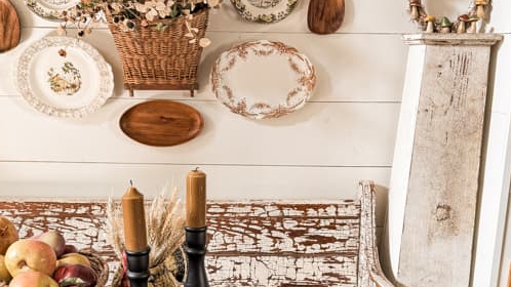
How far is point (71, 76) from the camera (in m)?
2.068
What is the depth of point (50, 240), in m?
1.120
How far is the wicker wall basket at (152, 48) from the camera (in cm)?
188.6
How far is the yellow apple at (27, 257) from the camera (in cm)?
99.4
